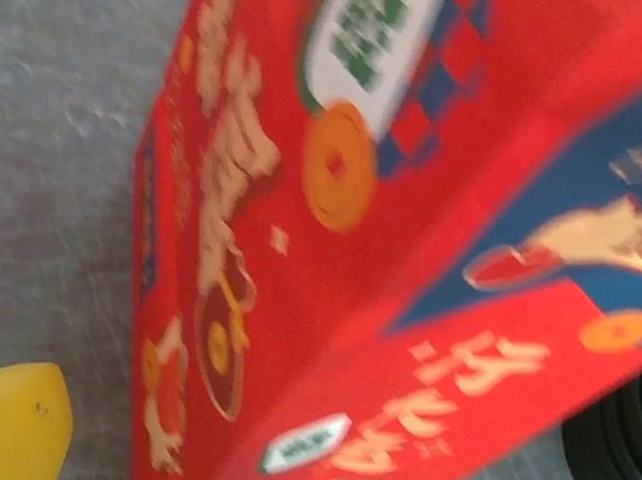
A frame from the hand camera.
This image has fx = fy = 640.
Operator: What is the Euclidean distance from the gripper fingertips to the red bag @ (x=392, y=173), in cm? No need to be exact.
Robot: 4 centimeters.
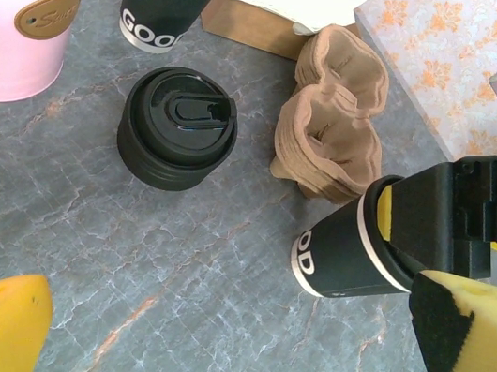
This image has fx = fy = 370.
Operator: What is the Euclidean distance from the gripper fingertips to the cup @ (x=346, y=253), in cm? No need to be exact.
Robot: 20 centimeters.
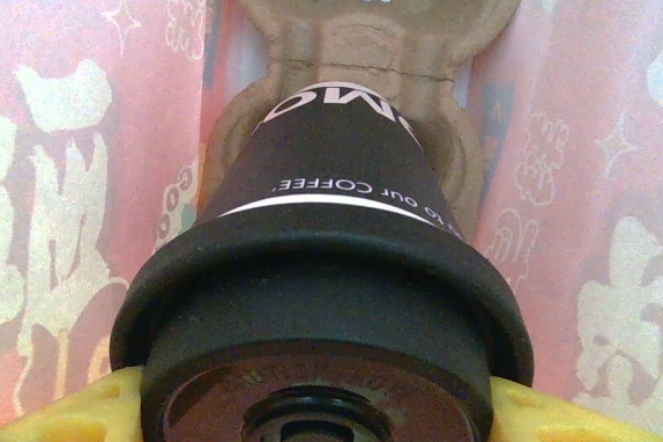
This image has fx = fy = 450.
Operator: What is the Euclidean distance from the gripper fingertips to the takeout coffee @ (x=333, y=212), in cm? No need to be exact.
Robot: 4 centimeters.
